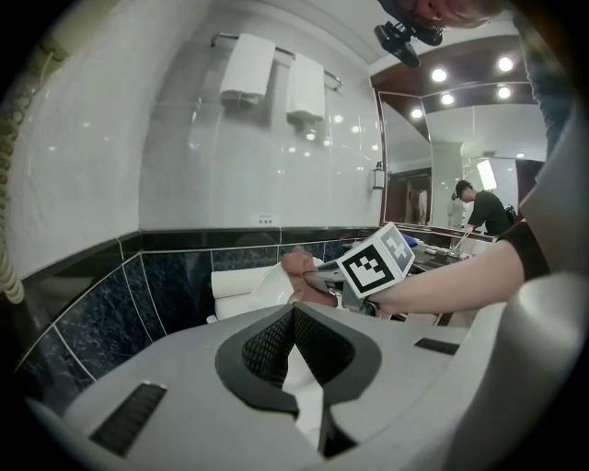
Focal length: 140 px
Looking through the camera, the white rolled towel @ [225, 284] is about 38 centimeters away.
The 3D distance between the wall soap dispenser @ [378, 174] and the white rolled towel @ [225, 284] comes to 89 centimeters.
